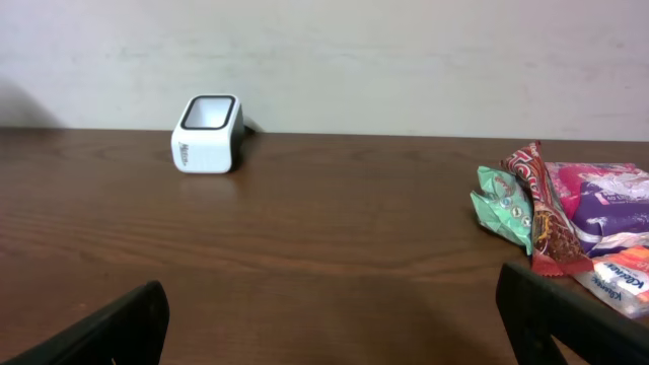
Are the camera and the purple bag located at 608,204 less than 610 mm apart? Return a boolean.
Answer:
True
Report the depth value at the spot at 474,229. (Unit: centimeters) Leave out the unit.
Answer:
38
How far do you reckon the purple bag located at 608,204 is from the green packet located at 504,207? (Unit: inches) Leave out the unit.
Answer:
4
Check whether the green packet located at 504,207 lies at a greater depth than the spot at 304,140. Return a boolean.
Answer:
False
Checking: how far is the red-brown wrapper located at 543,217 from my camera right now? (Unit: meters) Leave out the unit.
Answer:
0.32
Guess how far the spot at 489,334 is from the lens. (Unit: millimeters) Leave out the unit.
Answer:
266
